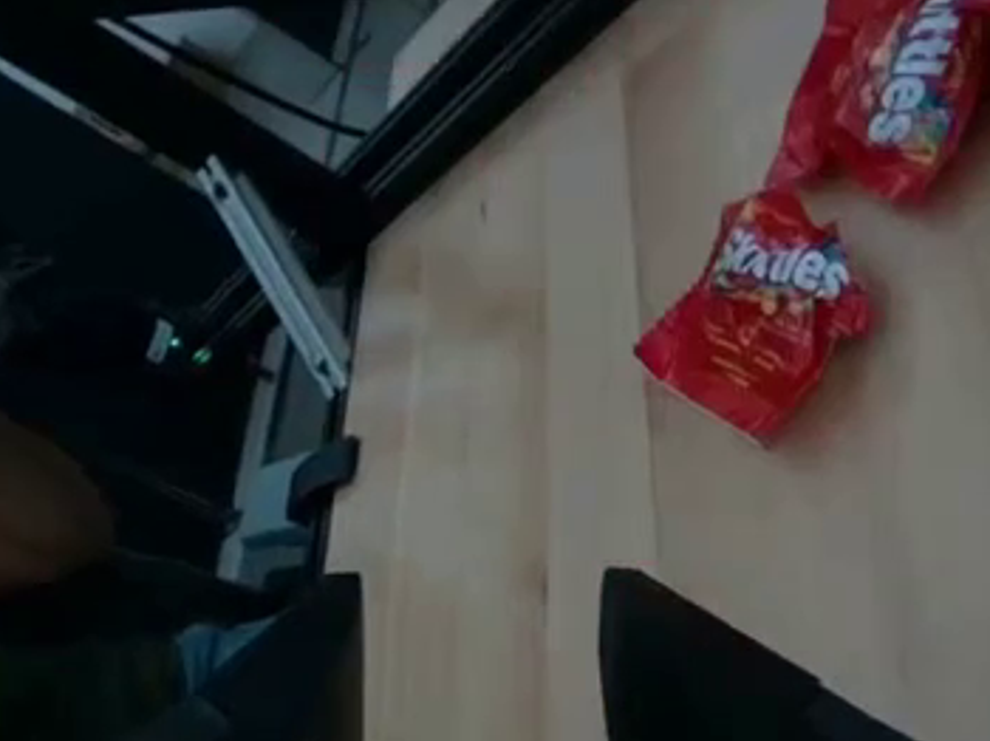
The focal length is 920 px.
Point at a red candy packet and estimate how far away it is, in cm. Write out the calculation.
Pixel: (739, 349)
Edges: (706, 408), (824, 228)
Apparent span = √((824 - 706)² + (408 - 228)²) = 215 px
Actual span ≈ 6.1 cm
Distance from the camera = focal length · actual span / apparent span = 920 · 6.1 / 215 = 26.1 cm
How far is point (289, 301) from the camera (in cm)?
51.7
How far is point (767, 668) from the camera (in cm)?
7.5
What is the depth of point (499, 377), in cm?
39.0
